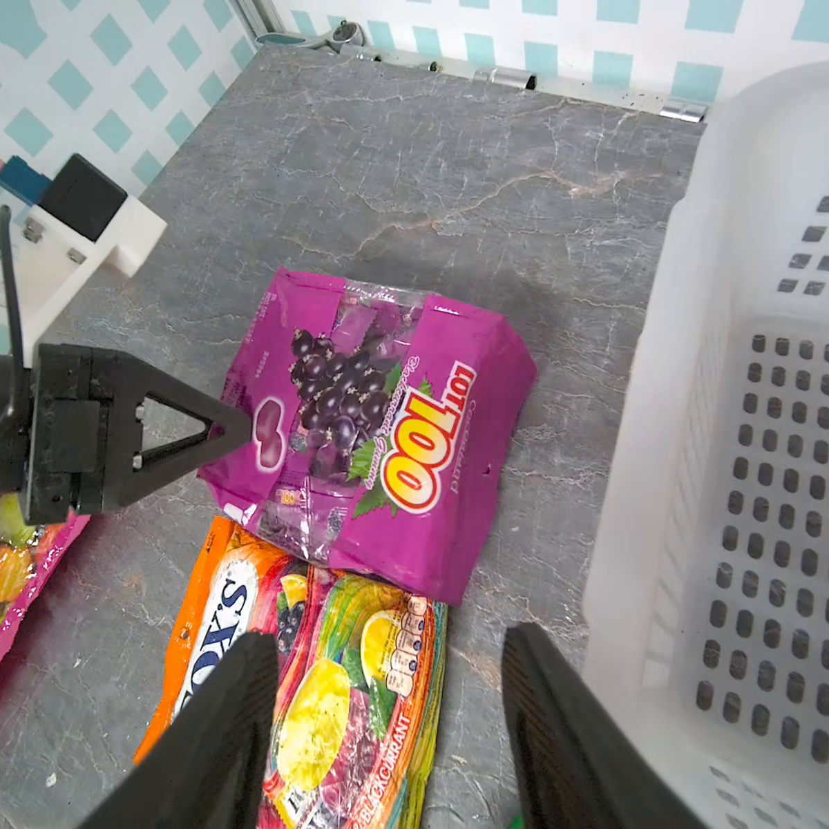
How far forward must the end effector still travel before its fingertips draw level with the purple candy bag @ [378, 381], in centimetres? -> 15.8
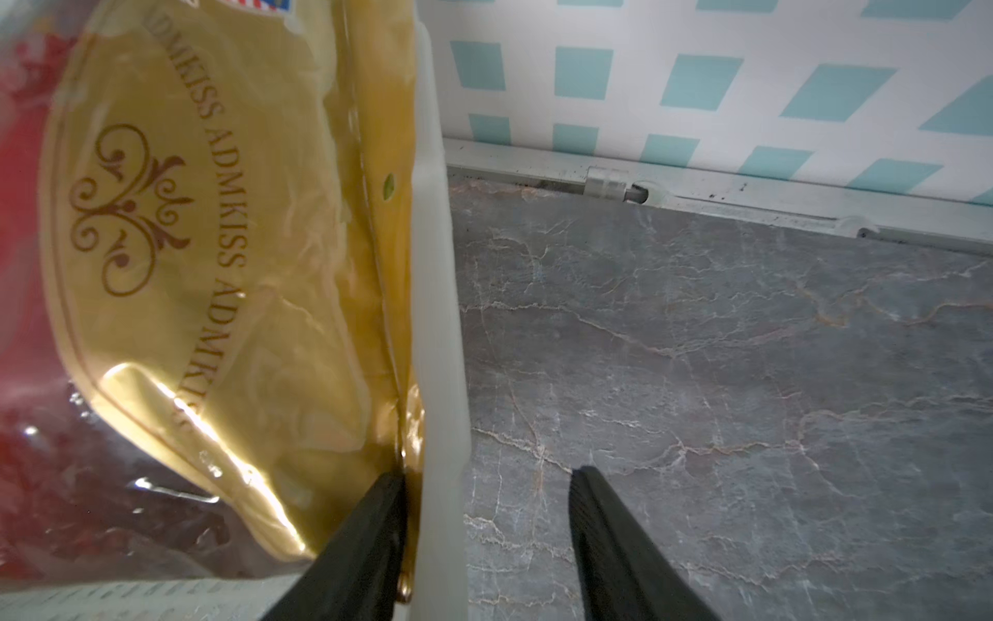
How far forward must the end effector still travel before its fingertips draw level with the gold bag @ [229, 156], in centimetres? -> 2.9
